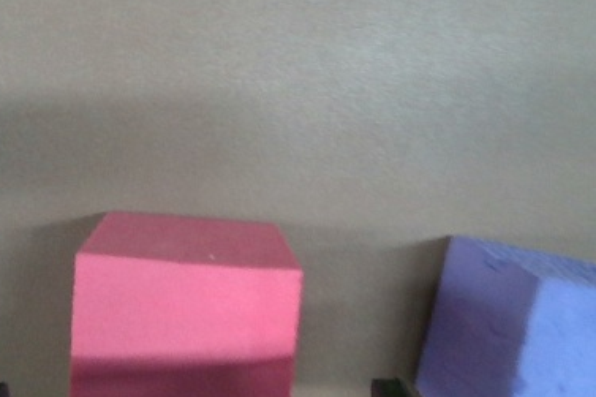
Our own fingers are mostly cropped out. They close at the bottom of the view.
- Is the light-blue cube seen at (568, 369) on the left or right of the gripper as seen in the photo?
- right
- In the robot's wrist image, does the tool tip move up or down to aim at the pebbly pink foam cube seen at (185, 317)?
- up
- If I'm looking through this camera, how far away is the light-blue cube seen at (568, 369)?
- ~16.8 cm
